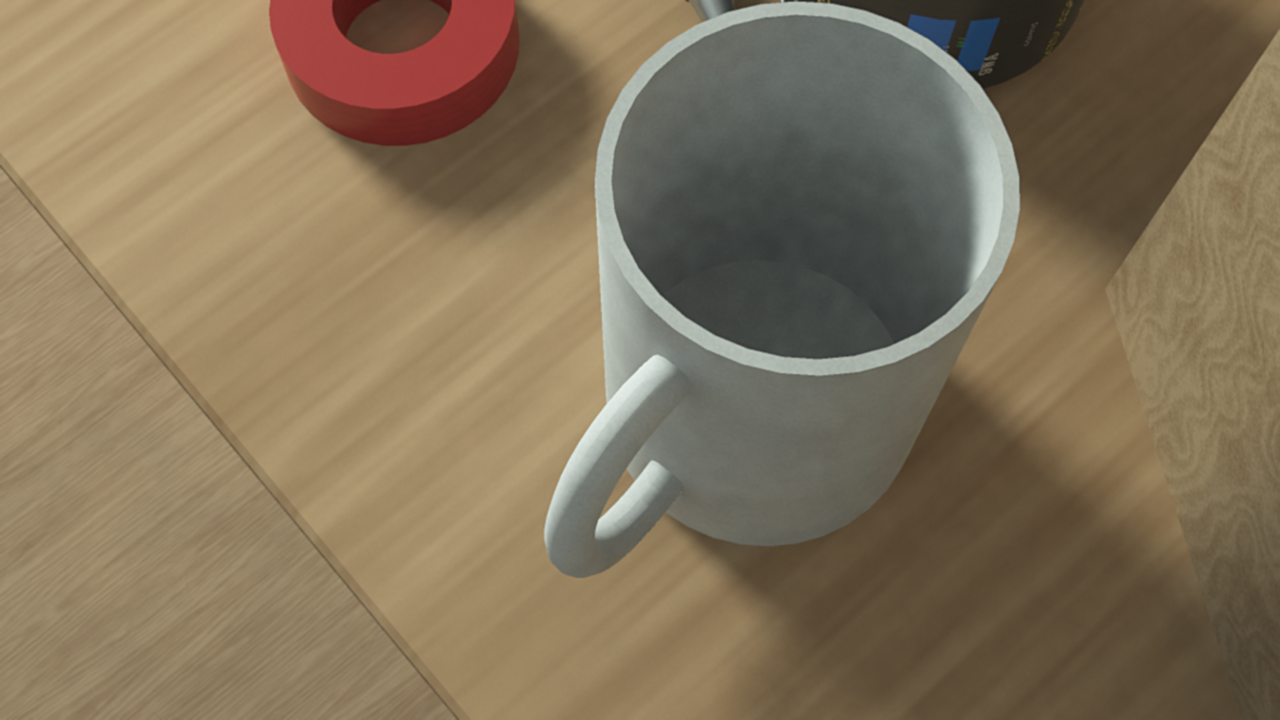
Prompt: depth of the point at (708, 243)
Response: 37.6 centimeters

Prompt: Is the point at (684, 523) out past 19 centimeters from the camera? (Y/N)
Response: Y

Prompt: In this image, is the mug located at (782, 249) over 92 centimeters away from the camera? (Y/N)
Response: N

Prompt: Give the 3D distance separating the point at (708, 243) and the mug located at (782, 249).
Response: 2.1 centimeters

Prompt: From the point at (169, 45), how far is the point at (790, 238)?
Response: 18.2 centimeters

Prompt: The point at (511, 160): more than 21 centimeters from the lens or not? (Y/N)
Response: Y

